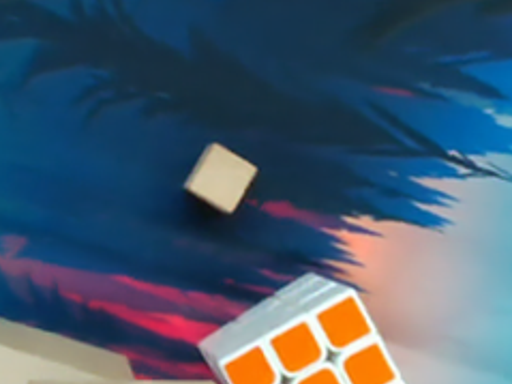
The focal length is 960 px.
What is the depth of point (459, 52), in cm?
39.6
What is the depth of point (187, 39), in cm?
38.9
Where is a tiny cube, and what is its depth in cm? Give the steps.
Position in the image: (223, 174)
Edge pixels: (196, 164), (245, 193)
Apparent size = √((245 - 196)² + (193 - 164)²) = 57 px
Actual size ≈ 2.2 cm
Depth = focal length × actual size / apparent size = 960 × 2.2 / 57 = 37.1 cm
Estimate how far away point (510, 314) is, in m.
0.399
